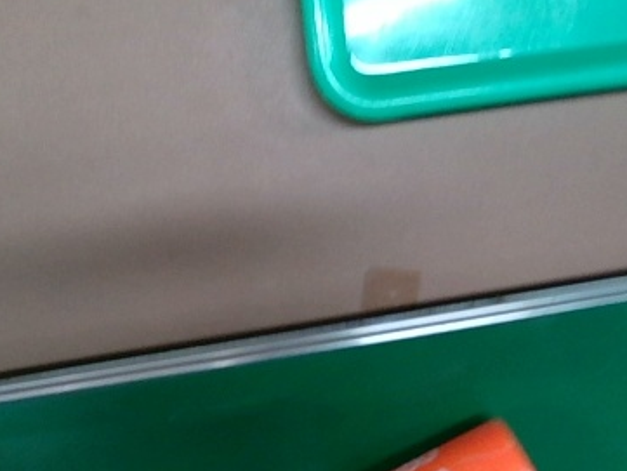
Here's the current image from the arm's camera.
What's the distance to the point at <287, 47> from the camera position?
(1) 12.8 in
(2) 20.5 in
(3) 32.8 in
1
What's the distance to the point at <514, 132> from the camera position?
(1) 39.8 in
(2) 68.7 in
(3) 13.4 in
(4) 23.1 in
3
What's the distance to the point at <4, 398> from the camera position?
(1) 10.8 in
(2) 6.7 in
1
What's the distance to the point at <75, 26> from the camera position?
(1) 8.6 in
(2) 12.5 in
2
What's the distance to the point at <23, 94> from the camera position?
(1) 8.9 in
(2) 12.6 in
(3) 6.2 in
2
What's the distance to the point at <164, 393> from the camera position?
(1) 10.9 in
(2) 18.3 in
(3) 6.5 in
1
